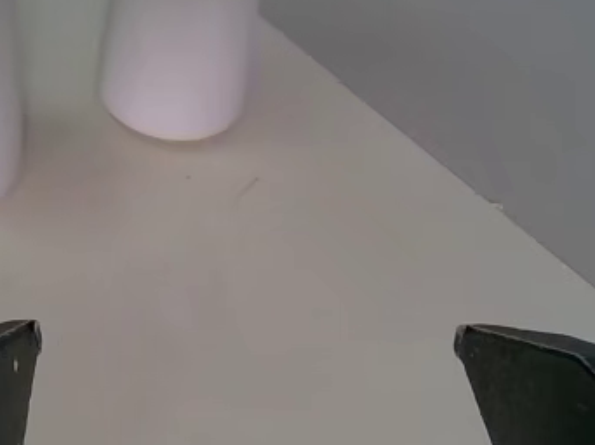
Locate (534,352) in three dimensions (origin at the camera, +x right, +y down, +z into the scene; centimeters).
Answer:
(2.9, 1.6, 8.8)

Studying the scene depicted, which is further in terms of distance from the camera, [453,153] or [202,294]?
[453,153]

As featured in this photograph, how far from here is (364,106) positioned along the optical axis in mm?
462

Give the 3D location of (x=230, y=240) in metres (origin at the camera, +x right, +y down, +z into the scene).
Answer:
(-0.034, 0.009, 0.348)

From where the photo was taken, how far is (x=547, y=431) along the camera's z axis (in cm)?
8.5

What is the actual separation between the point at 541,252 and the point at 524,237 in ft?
0.04

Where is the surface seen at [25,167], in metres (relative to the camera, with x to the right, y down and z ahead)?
(-0.138, -0.028, 0.336)

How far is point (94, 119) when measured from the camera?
375mm

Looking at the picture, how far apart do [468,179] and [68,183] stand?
243 mm

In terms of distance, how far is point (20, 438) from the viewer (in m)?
0.09

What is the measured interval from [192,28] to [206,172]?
83 millimetres

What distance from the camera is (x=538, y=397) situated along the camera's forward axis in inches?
3.42

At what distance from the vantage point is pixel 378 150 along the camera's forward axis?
0.43 metres

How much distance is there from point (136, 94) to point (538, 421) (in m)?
0.29

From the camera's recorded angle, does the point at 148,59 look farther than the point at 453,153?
No

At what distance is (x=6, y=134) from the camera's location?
294 millimetres

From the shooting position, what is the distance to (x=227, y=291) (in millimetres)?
324

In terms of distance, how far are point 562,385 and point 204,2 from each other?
10.55 inches

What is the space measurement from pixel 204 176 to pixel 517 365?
0.965ft

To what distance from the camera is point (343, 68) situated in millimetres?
485
